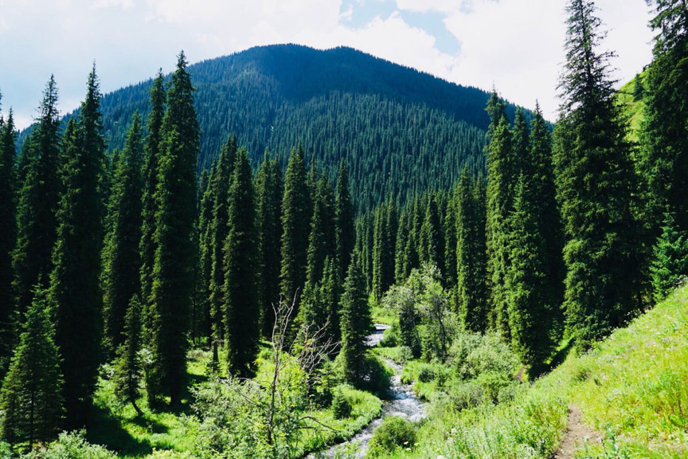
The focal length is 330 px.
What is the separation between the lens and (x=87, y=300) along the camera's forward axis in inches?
920

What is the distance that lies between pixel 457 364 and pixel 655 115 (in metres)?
25.6

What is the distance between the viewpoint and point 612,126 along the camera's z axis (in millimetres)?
19547

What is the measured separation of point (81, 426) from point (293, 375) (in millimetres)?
20608

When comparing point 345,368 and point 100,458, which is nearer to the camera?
point 100,458

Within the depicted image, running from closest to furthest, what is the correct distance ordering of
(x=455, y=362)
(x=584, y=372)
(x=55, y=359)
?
1. (x=584, y=372)
2. (x=55, y=359)
3. (x=455, y=362)

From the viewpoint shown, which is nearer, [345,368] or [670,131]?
[670,131]

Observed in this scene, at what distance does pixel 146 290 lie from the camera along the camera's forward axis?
1104 inches

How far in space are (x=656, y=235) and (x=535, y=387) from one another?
49.5ft

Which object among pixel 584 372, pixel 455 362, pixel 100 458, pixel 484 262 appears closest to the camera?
pixel 584 372

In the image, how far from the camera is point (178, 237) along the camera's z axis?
26797 mm

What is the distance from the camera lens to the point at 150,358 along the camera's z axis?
24.4 meters

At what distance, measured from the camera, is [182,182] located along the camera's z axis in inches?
1080

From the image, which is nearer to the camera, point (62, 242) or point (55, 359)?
point (55, 359)

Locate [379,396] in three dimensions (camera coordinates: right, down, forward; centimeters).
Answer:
(379, 1768, 3441)

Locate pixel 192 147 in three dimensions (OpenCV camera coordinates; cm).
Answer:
(-1388, -748, 2988)

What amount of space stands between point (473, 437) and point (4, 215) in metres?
37.1

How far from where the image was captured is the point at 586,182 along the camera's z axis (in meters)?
19.9

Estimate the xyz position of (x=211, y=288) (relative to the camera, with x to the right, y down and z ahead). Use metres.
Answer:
(-17.98, 8.10, 44.44)

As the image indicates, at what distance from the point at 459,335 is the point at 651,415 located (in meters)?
34.4

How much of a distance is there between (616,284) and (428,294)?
23.6 metres

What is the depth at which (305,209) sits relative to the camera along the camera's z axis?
57.7m

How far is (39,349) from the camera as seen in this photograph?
17828mm
